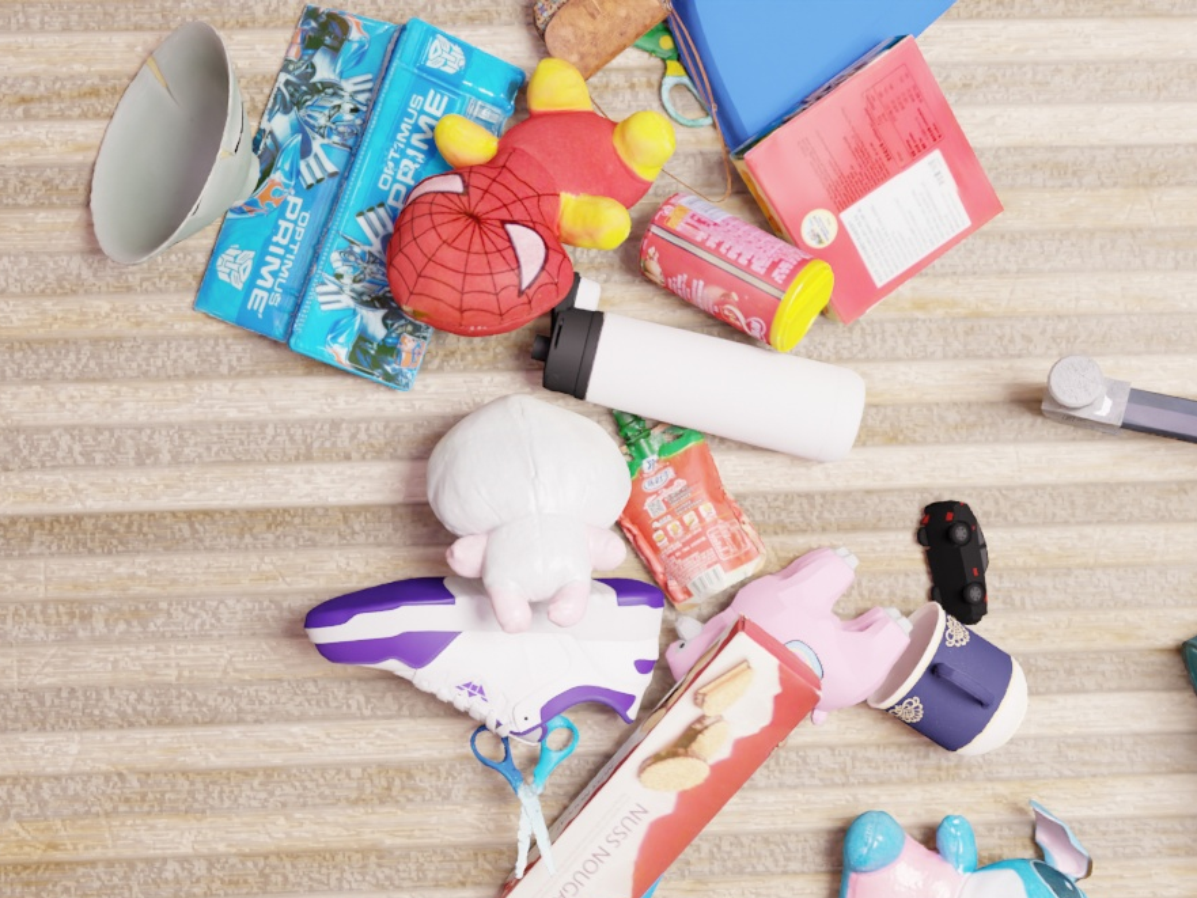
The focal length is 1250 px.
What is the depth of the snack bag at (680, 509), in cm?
89.4
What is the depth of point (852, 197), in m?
0.853
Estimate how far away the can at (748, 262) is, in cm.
85.9
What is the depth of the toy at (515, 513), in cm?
83.3
